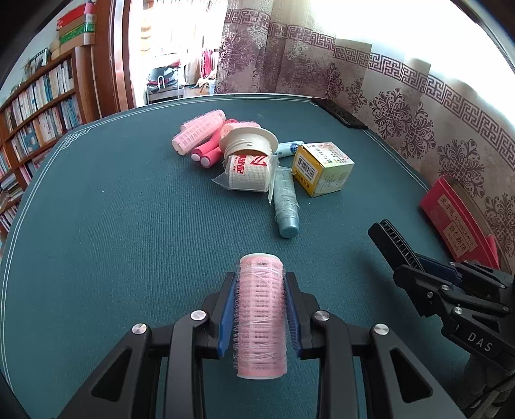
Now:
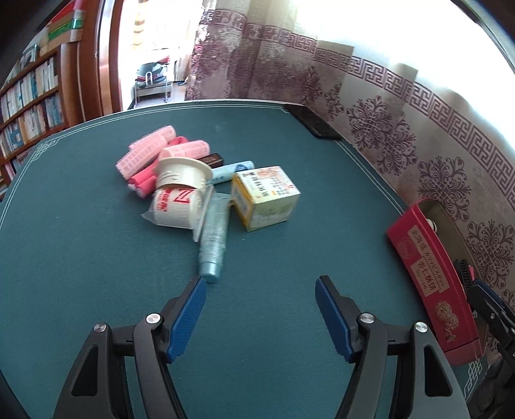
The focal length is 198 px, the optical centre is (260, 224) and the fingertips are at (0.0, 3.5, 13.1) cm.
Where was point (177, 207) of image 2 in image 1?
[254, 169]
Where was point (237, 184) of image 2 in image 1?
[302, 154]
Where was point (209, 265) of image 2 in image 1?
[290, 219]
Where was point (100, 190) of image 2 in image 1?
[153, 166]
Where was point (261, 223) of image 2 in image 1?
[323, 189]
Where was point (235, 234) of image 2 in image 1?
[301, 198]
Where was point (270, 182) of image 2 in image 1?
[330, 153]
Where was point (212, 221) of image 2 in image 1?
[282, 186]
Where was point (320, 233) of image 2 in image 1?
[369, 201]
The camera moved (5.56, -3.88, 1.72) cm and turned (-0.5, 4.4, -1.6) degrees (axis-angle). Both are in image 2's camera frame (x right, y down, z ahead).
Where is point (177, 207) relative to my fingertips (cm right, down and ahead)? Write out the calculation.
Match in image 1: (254, 169)
Lens distortion: too large to triangulate
Estimated depth ≈ 16.6 cm
Right of the camera ≈ -7.4 cm
Down from the camera ≈ -1.6 cm
From the fingertips = (right, down, depth) - fingertips = (-7.4, -1.6, 16.6) - (0.0, 3.5, 13.1) = (-7.4, -5.1, 3.5) cm
Between the fingers? no
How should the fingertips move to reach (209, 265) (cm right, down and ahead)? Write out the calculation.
Match in image 1: (290, 219)
Lens distortion: small
Corrected for the turn = (290, 219) rotated by (0.5, -4.4, 1.6) degrees = (275, 218)
Parallax in x = 275 - 209 = 66 px
Pixels from centre = 275 - 260 = 15 px
Depth = (focal length × move right - pixels from centre × move ahead) / parallax = (198 × 5.56 - 15 × 1.72) / 66 = (1100.88 - 25.8) / 66 = 1075.08 / 66 = 16.3 cm
Right of the camera = (x - centre x) × depth / focal length = (209 - 260) × 16.3 / 198 = -4.2 cm
Down from the camera = (y - centre y) × depth / focal length = (265 - 224) × 16.3 / 198 = 3.4 cm
From the fingertips = (right, down, depth) - fingertips = (-4.2, 3.4, 16.3) - (0.0, 3.5, 13.1) = (-4.2, -0.1, 3.2) cm
Between the fingers? no
